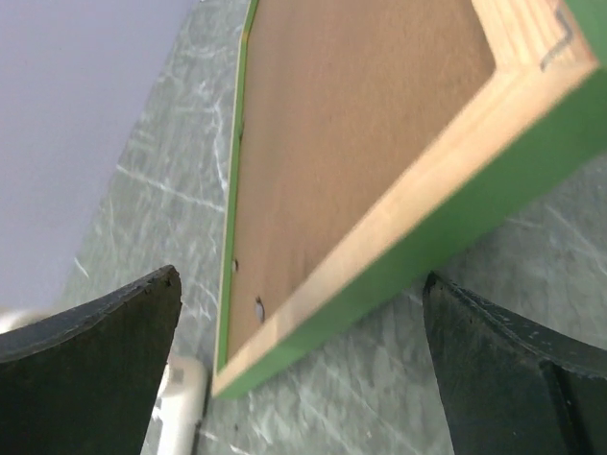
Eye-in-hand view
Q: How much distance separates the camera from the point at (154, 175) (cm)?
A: 56.0
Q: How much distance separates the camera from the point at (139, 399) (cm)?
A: 11.6
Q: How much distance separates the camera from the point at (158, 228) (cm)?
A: 50.2
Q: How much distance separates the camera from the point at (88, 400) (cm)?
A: 9.1
